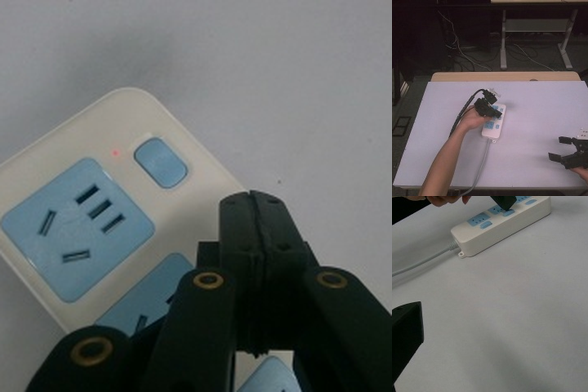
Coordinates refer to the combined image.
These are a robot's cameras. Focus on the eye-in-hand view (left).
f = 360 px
Looking through the camera, the blue switch button located at (x=159, y=161) is about 5 in away.
The small red light located at (x=114, y=153) has a depth from the camera of 5 in.
